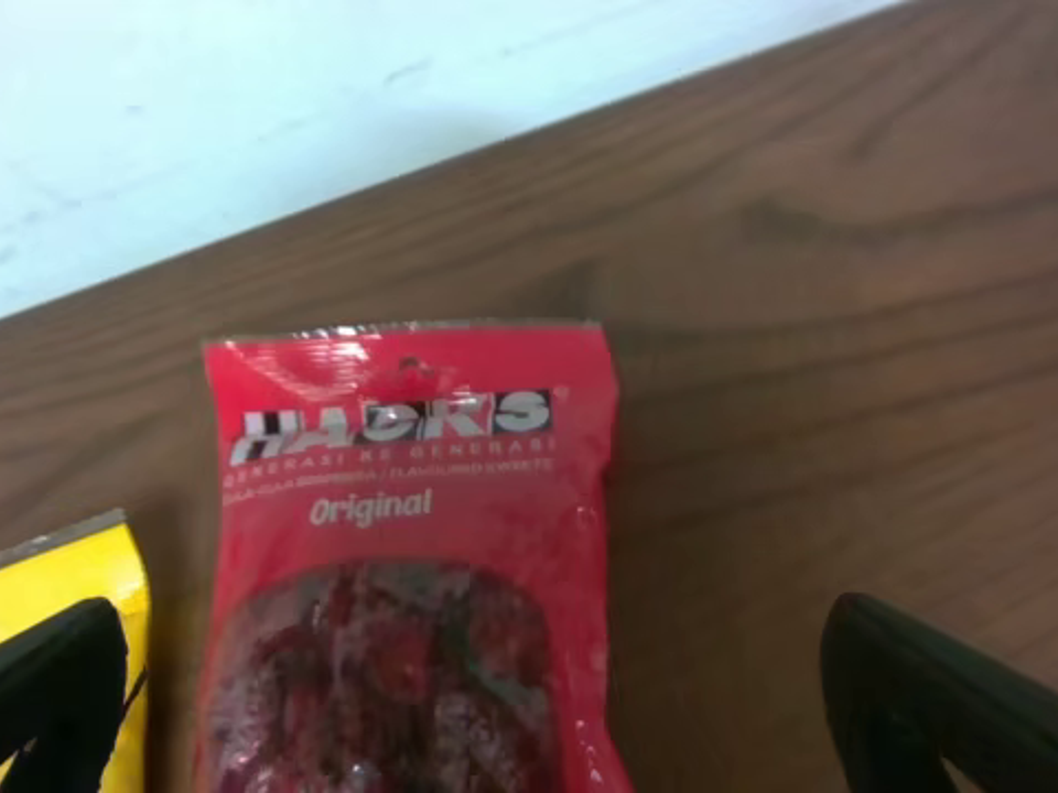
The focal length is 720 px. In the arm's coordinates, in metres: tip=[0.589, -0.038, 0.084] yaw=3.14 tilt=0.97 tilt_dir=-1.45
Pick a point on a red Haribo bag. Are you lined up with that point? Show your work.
Red Haribo bag: at (408, 650)
Spot straight below the gripper: (509, 707)
Offset right in the picture ≈ -0.021 m
Offset up in the picture ≈ 0.011 m
Picture right, in the arm's axes = (cos(yaw), sin(yaw)) = (cos(3.14), sin(3.14)) = (-1.000, 0.002)
Picture up, in the arm's axes = (-sin(yaw), cos(yaw)) = (-0.002, -1.000)
Move = offset right × picture right + offset up × picture up = -0.021 × (-1.000, 0.002) + 0.011 × (-0.002, -1.000) = (0.021, -0.011) m
Goal = tip + move = (0.589, -0.038) + (0.021, -0.011) = (0.610, -0.049) m
Distance to move = √(0.021² + (-0.011)²) = 0.024 m
Lined up (within 0.02 m)? 0.024 ≥ 0.02, so no
